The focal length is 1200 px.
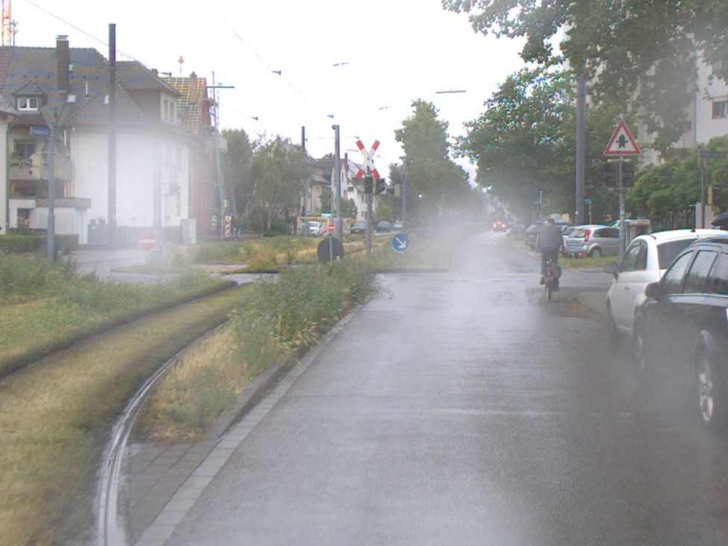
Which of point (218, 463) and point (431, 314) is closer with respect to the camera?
point (218, 463)

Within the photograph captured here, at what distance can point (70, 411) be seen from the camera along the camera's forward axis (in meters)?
9.60

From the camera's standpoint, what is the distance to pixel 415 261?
3886 cm

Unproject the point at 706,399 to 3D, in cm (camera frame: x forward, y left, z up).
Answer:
(947, -273, -97)

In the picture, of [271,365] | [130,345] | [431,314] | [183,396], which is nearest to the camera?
[183,396]

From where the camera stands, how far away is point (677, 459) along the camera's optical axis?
7945 millimetres

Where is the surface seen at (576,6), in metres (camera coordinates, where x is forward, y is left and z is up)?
(28.17, -5.06, 6.06)

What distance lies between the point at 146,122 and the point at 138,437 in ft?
210

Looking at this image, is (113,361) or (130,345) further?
(130,345)

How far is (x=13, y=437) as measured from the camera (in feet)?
27.7

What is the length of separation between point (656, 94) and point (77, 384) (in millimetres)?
19949

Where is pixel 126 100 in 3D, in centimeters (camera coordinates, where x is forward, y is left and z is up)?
(7309, 1426, 988)

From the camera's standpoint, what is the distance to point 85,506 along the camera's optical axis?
6.55m

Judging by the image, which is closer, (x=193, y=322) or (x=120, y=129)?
(x=193, y=322)

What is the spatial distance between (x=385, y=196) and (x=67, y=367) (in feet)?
90.6

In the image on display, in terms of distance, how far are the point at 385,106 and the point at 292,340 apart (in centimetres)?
2618

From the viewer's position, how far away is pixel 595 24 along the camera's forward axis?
26139 mm

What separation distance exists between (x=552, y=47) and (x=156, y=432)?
2365cm

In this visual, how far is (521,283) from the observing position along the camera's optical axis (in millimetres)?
25706

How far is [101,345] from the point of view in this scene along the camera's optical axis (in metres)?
14.5

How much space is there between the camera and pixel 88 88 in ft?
244

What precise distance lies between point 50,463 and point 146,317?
11.4m

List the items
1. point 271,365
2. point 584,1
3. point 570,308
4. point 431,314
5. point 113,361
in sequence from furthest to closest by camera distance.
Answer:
1. point 431,314
2. point 584,1
3. point 570,308
4. point 113,361
5. point 271,365
